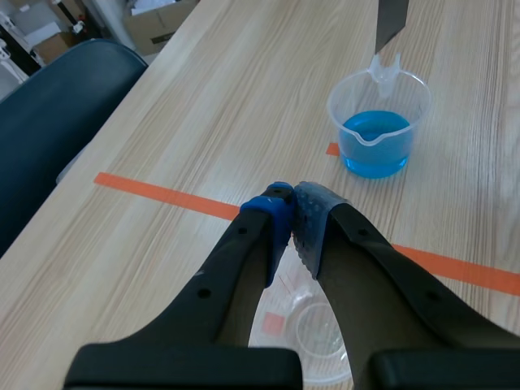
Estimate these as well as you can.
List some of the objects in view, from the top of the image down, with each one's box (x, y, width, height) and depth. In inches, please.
cardboard box: [124, 0, 73, 55], 80.2 in
cardboard box: [34, 32, 43, 32], 72.2 in
dark blue chair: [0, 40, 147, 216], 21.1 in
clear plastic beaker: [327, 54, 104, 124], 14.2 in
orange tape strip: [326, 143, 14, 14], 15.5 in
orange tape strip: [94, 172, 426, 124], 11.0 in

